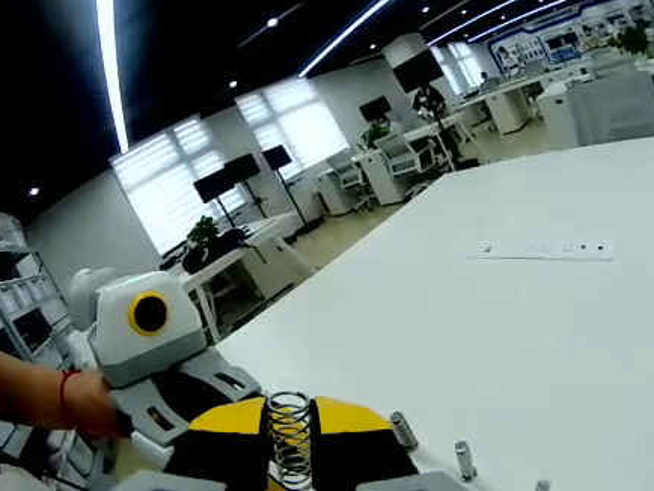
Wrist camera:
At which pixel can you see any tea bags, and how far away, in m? I can't find the tea bags in this picture.
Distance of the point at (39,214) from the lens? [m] 3.24 meters
